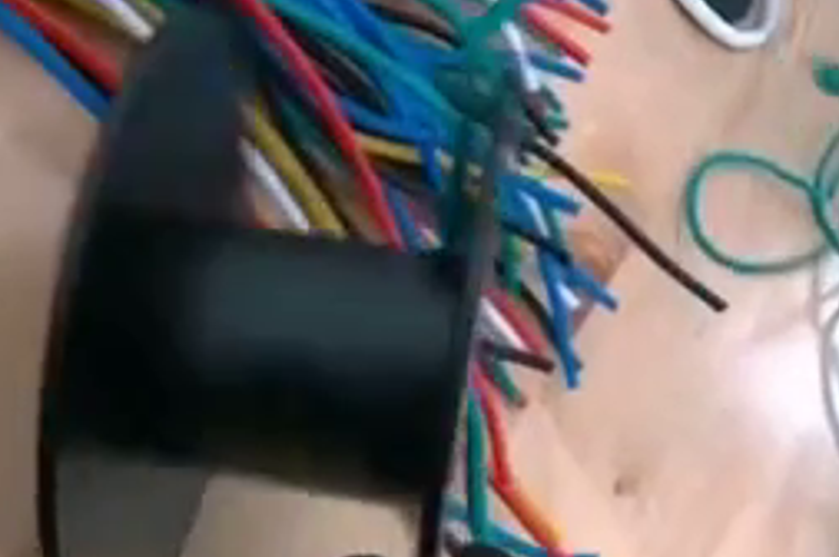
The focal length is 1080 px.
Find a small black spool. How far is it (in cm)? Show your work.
Position in the image: (260, 349)
Edge pixels: (56, 311), (467, 384)
Size in pixels = sqrt((467 - 56)^2 + (384 - 311)^2) = 417 px
Actual size ≈ 3.7 cm
Depth = focal length * actual size / size in pixels = 1080 * 3.7 / 417 = 9.6 cm
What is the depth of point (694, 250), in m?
0.261
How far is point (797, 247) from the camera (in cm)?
30.8
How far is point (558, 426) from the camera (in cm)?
20.4
